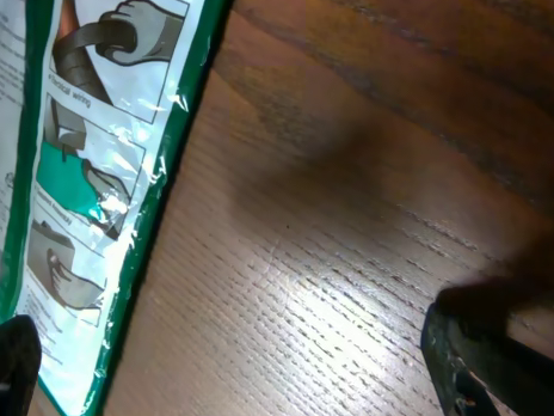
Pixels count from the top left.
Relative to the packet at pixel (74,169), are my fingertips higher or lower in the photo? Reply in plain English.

The fingertips are lower in the photo.

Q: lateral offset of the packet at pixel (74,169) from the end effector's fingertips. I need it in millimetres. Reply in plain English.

About 57 mm to the left.

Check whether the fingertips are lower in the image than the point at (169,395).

No.

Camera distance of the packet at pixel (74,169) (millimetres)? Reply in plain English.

It's about 145 mm away.

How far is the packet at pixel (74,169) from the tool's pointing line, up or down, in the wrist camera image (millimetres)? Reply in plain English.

Move 22 mm up.

